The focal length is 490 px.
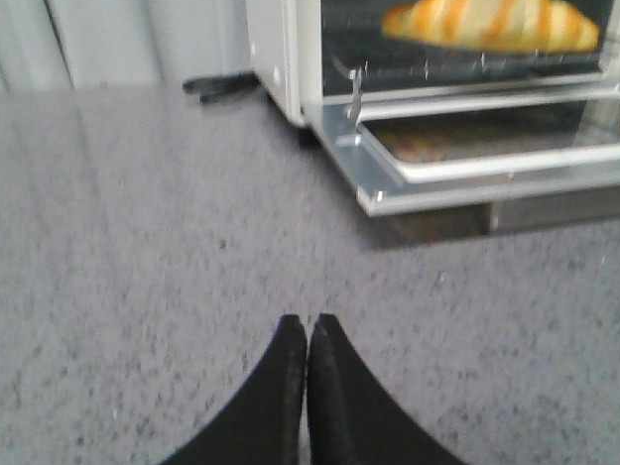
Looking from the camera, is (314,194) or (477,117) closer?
(314,194)

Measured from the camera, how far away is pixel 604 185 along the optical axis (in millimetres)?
267

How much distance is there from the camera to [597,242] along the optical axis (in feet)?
0.870

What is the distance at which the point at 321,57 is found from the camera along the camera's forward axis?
348mm

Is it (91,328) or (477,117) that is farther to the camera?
(477,117)

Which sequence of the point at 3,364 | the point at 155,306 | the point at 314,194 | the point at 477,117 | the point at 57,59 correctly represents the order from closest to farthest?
1. the point at 3,364
2. the point at 155,306
3. the point at 314,194
4. the point at 477,117
5. the point at 57,59

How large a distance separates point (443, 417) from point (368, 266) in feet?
0.302

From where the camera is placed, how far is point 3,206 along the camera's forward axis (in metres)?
0.318

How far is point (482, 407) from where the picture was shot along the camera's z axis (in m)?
0.177

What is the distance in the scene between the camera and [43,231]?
0.950 feet

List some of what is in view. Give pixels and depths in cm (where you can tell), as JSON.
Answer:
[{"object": "dark cable", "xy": [216, 84]}, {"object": "oven door", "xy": [487, 168], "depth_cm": 27.3}]

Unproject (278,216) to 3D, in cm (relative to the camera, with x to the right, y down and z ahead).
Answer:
(-1.9, -1.0, 29.8)

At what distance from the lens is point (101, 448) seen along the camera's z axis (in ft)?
0.548

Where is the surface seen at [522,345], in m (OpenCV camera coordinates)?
(0.086, 0.046, 0.202)

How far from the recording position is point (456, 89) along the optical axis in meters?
0.388

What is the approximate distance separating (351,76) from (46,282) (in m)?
0.233

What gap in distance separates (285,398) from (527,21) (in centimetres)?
34.9

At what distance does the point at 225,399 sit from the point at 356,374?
0.110 meters
